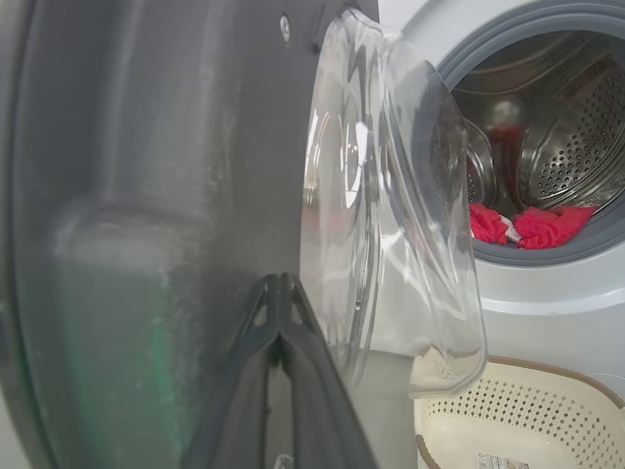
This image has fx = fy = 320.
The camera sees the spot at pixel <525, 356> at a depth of 0.553 metres.
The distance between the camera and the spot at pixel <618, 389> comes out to 0.519 metres.
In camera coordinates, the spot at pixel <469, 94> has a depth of 0.750 metres.
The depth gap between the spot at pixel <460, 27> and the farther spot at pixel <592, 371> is 0.113 metres.
